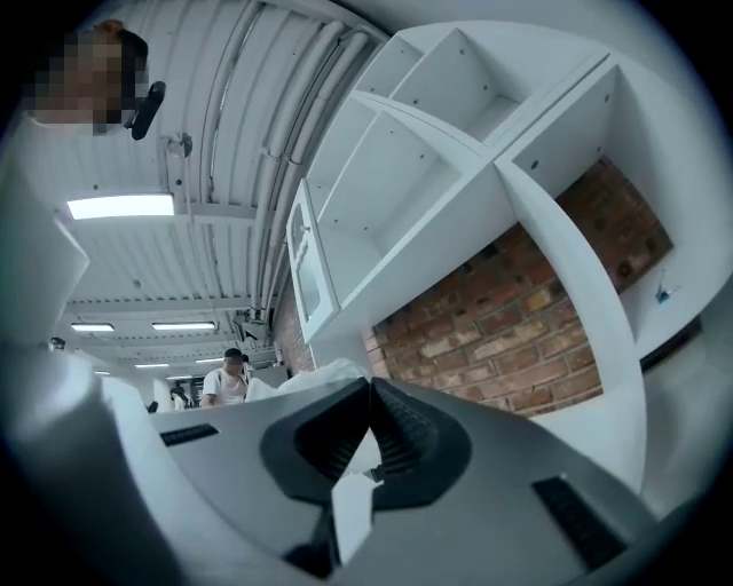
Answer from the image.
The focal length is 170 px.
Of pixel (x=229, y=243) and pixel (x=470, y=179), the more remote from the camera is pixel (x=229, y=243).
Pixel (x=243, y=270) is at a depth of 214.2 centimeters.
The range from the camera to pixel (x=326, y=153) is 56.5 centimeters.
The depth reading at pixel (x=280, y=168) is 112.9 centimeters.
